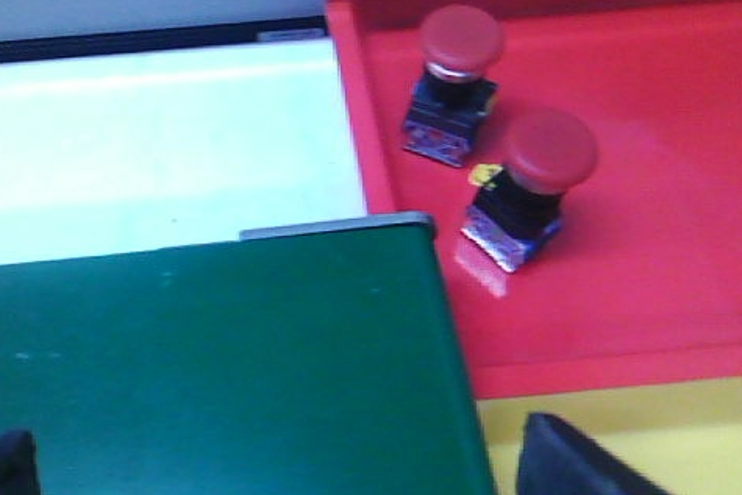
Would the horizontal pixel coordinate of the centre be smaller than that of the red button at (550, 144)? yes
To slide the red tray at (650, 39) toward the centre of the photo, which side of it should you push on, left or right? right
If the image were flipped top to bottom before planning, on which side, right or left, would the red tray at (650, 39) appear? right
